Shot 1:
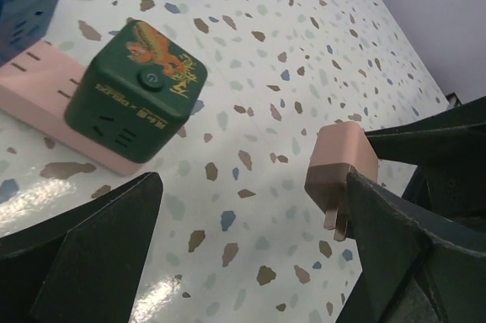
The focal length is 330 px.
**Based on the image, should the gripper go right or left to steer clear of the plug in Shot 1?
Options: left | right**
left

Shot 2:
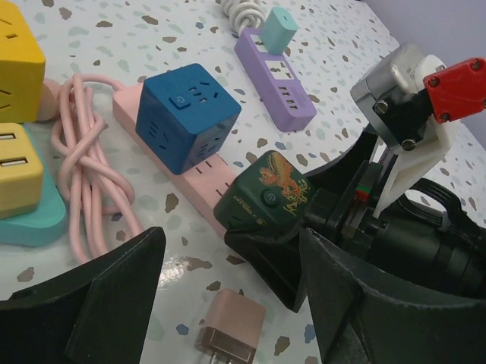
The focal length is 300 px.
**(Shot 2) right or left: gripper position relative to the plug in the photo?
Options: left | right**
right

